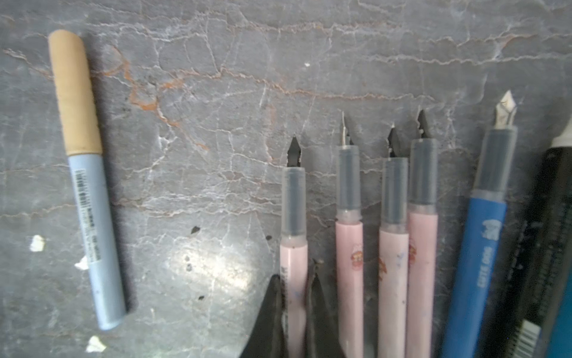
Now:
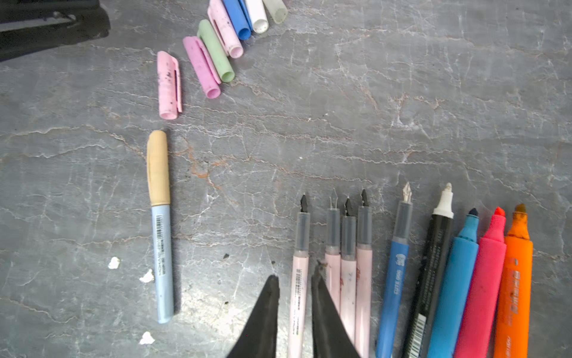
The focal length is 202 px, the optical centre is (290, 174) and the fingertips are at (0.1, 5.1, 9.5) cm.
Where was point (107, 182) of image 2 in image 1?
[10, 126]
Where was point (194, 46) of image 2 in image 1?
out of view
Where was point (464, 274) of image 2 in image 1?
out of view
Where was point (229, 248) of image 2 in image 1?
[199, 218]
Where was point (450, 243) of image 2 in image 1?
out of view
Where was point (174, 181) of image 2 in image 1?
[106, 118]
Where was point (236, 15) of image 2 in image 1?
out of view
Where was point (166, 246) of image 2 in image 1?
[99, 217]
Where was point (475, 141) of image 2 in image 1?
out of view
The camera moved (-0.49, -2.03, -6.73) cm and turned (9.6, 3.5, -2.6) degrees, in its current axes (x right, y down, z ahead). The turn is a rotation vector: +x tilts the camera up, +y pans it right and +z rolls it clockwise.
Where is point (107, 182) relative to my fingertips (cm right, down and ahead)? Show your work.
Match in image 1: (10, 126)
Lens distortion: small
With the camera's turn undone = (10, 126) rotated by (-9.6, -3.5, 2.6) degrees = (-17, 144)
Disparity in x = -17 - 107 = -124 px
Pixels from centre = -17 - 290 = -307 px
Depth = (focal length * move right - pixels from centre * move ahead) / disparity = (202 * (-0.49) - (-307) * (-6.73)) / (-124) = (-98.98 - 2066.11) / (-124) = -2165.09 / (-124) = 17.5 cm
Right of the camera = (x - centre x) * depth / focal length = (107 - 290) * 17.5 / 202 = -15.9 cm
Down from the camera = (y - centre y) * depth / focal length = (182 - 174) * 17.5 / 202 = 0.7 cm
Offset = (right, down, depth) - fingertips = (-15.9, 0.7, 17.5) - (0.1, 5.1, 9.5) = (-16.0, -4.4, 8.0) cm
If I closed now, would that point be between the fingertips? no
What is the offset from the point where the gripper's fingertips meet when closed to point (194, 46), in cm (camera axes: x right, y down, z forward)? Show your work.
Match in image 1: out of view, so can't triangulate
Depth ≈ 18.3 cm
Right of the camera ≈ -8.7 cm
Down from the camera ≈ -10.8 cm
Offset = (right, down, depth) - fingertips = (-8.7, -10.8, 18.3) - (0.1, 5.1, 9.5) = (-8.8, -15.9, 8.8) cm
If I closed now, would that point be between the fingertips? no
